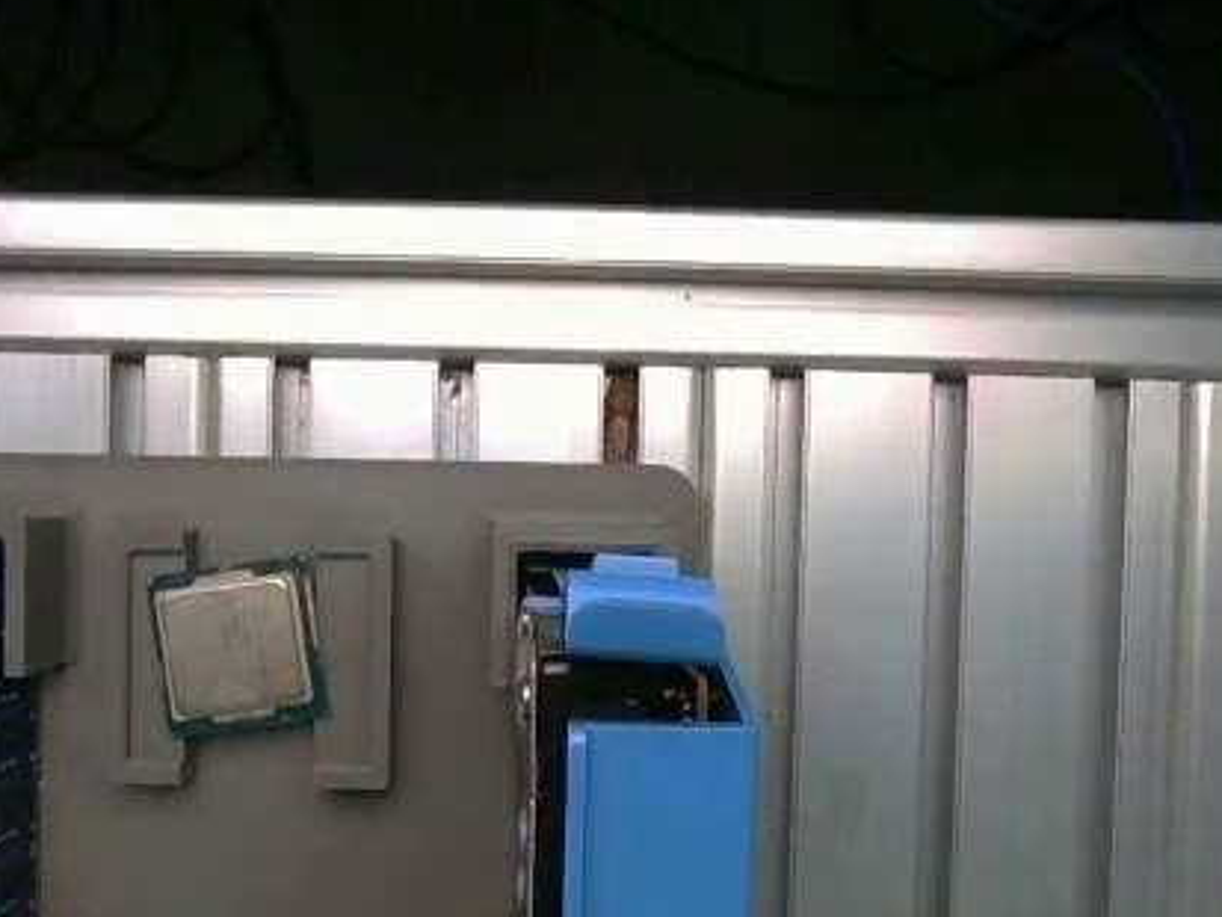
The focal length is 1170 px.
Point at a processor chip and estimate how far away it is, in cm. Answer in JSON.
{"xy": [238, 646], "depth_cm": 26.3}
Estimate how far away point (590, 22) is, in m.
1.069
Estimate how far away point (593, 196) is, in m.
1.076
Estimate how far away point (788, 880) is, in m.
0.286
